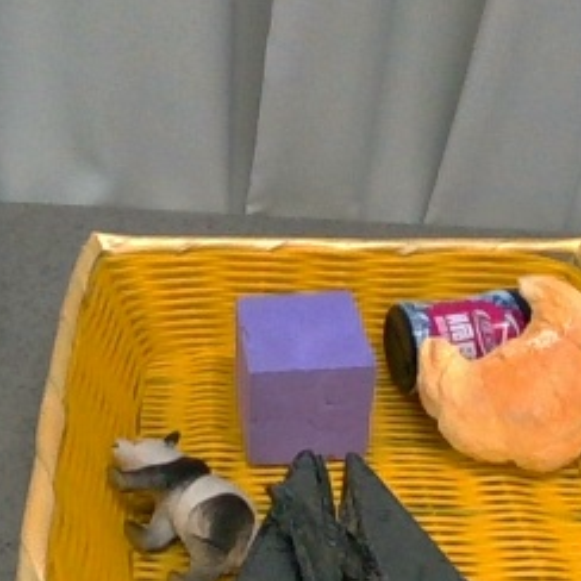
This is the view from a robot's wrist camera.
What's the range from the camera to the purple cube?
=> approximately 41.9 cm
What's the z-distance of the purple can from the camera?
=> approximately 47.4 cm
